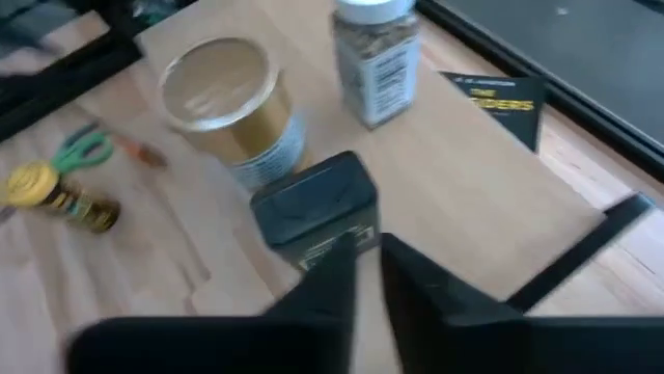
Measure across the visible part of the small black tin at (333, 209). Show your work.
Actual span ≈ 5.6 cm
Edge pixels: (263, 239), (377, 191)
Span in pixels = √((377 − 263)² + (239 − 191)²) = 124 px
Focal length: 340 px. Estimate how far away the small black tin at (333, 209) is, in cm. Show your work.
Distance = focal length × actual span ÷ span in pixels = 340 × 5.6 ÷ 124 = 15.4 cm
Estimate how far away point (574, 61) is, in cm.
140.0
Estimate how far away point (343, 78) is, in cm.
24.0
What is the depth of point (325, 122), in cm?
27.0
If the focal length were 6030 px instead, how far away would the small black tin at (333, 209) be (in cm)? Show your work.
Distance = focal length × actual span ÷ span in pixels = 6030 × 5.6 ÷ 124 = 272.3 cm
